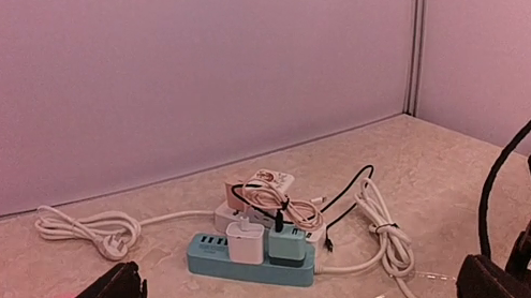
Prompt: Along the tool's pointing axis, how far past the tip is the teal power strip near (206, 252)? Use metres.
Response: Approx. 0.242 meters.

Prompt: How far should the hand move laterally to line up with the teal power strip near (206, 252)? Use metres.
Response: 0.109 meters left, more or less.

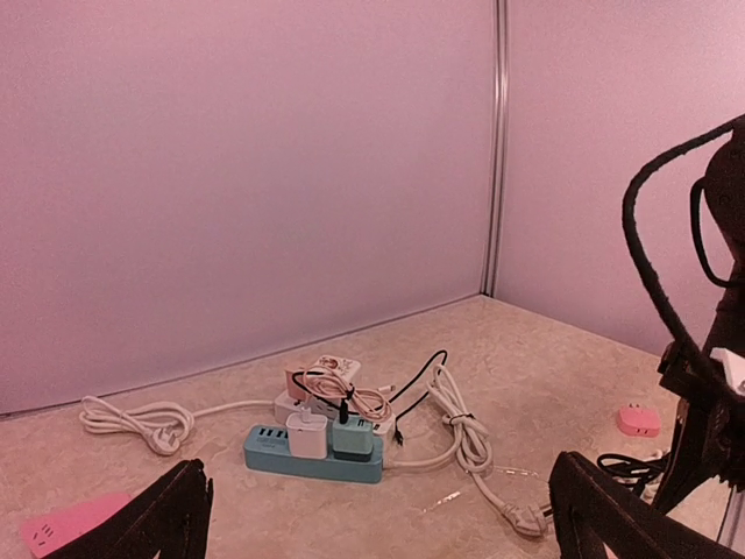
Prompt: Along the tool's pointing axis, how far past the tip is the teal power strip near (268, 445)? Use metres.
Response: Approx. 0.240 meters.

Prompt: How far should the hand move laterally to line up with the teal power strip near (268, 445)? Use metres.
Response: 0.118 meters left, more or less.

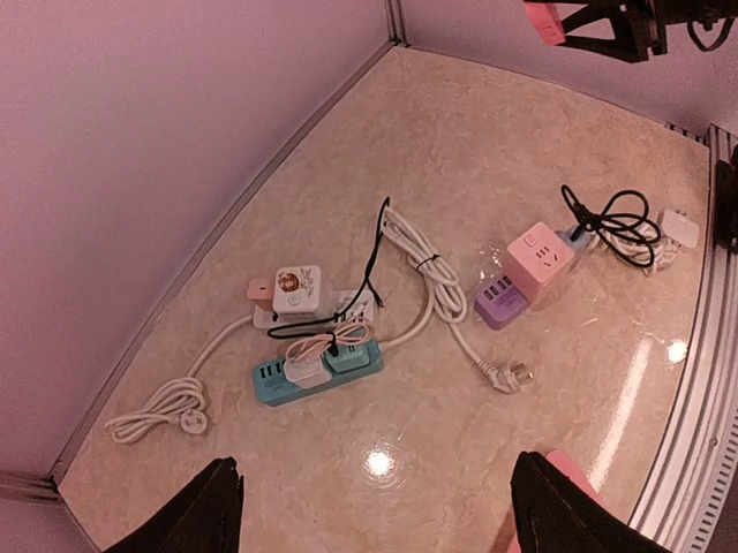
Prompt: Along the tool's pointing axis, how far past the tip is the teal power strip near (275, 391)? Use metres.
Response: Approx. 0.298 meters.

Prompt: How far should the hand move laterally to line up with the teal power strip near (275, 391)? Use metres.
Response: 0.114 meters left, more or less.

